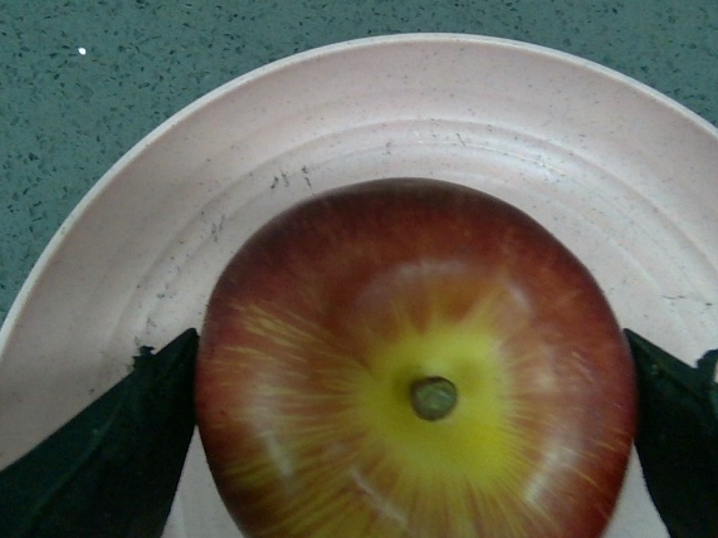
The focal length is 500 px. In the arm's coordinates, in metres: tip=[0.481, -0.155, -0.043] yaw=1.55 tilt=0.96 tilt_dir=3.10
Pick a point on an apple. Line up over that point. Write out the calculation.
Apple: at (420, 376)
Where the gripper would land: (407, 347)
Error right in the image ≈ -0.002 m
Error up in the image ≈ -0.012 m
Image right, in the arm's axes = (cos(yaw), sin(yaw)) = (cos(1.55), sin(1.55)) = (0.021, 1.000)
Image up, in the arm's axes = (-sin(yaw), cos(yaw)) = (-1.000, 0.021)
Move = error right · image right + error up · image up = -0.002 · (0.021, 1.000) + (-0.012) · (-1.000, 0.021) = (0.012, -0.002) m
New position = tip + move = (0.481, -0.155) + (0.012, -0.002) = (0.493, -0.157) m
Length of the move = √(0.012² + (-0.002)²) = 0.012 m
Already lined up (within 0.02 m)? 0.012 < 0.02, so yes
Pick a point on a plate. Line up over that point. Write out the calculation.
Plate: at (458, 98)
Where the gripper would land: (407, 347)
Error right in the image ≈ 0.020 m
Error up in the image ≈ 0.080 m
Image right, in the arm's axes = (cos(yaw), sin(yaw)) = (cos(1.55), sin(1.55)) = (0.021, 1.000)
Image up, in the arm's axes = (-sin(yaw), cos(yaw)) = (-1.000, 0.021)
Move = error right · image right + error up · image up = 0.020 · (0.021, 1.000) + 0.080 · (-1.000, 0.021) = (-0.080, 0.022) m
New position = tip + move = (0.481, -0.155) + (-0.080, 0.022) = (0.401, -0.133) m
Length of the move = √((-0.080)² + 0.022²) = 0.083 m
Already lined up (within 0.02 m)? 0.083 ≥ 0.02, so no
